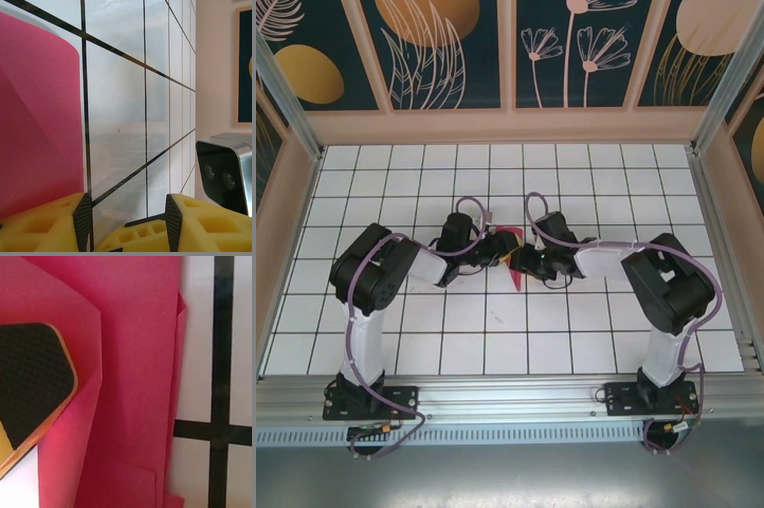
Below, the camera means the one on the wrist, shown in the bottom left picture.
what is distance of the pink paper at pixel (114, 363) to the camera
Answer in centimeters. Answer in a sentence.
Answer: The camera sees the pink paper at pixel (114, 363) at a depth of 9.0 centimeters.
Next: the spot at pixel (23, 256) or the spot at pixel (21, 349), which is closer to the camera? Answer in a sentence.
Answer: Comparing how far the spot at pixel (23, 256) and the spot at pixel (21, 349) are from the camera, the nearer is the spot at pixel (21, 349).
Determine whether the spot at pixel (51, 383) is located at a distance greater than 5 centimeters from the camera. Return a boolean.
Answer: true
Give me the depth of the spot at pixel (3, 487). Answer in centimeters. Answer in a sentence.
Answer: The range from the camera to the spot at pixel (3, 487) is 12.4 centimeters.
